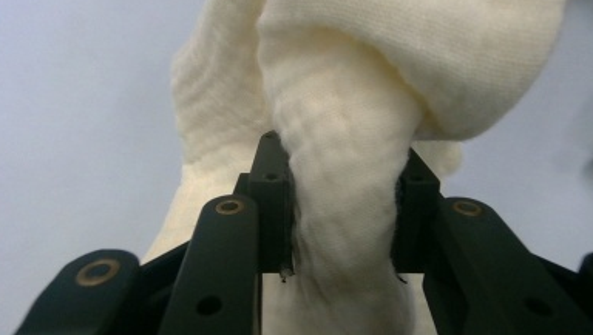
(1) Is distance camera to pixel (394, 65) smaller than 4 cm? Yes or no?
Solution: no
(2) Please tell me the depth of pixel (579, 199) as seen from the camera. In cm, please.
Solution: roughly 15.3 cm
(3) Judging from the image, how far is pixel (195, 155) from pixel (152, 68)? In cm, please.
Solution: roughly 5.1 cm
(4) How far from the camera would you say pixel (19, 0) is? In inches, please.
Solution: roughly 6.6 in
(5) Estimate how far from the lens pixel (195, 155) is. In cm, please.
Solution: roughly 14.8 cm
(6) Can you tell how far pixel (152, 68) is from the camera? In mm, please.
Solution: roughly 163 mm
